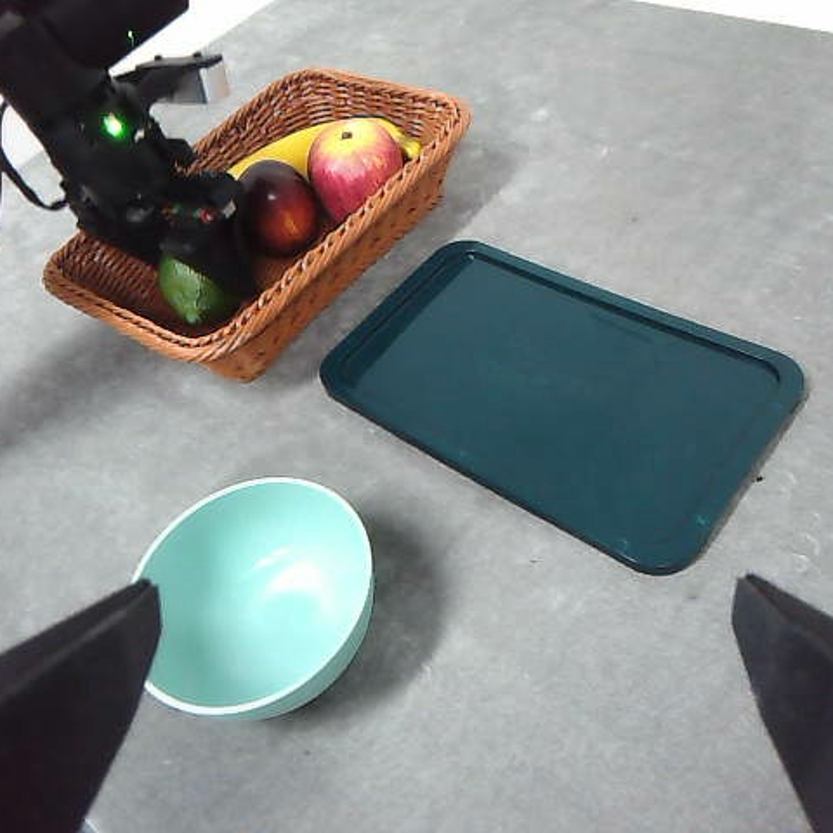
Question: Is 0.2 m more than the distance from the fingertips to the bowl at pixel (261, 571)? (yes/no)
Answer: no

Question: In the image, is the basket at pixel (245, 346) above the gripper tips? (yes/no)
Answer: yes

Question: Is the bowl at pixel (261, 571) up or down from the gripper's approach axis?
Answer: down

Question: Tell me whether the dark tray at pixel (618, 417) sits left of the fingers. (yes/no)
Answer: no

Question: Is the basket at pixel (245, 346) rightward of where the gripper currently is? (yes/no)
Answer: no

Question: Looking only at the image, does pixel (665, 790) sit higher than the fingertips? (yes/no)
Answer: no

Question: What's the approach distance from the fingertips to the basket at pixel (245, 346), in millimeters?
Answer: around 372 mm

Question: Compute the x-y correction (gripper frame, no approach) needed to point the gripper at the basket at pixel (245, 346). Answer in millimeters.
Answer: 127 mm left, 67 mm down

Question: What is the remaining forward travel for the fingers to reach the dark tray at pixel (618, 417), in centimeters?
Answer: around 31.7 cm

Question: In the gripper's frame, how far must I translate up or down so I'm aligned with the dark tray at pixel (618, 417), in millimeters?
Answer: 94 mm down

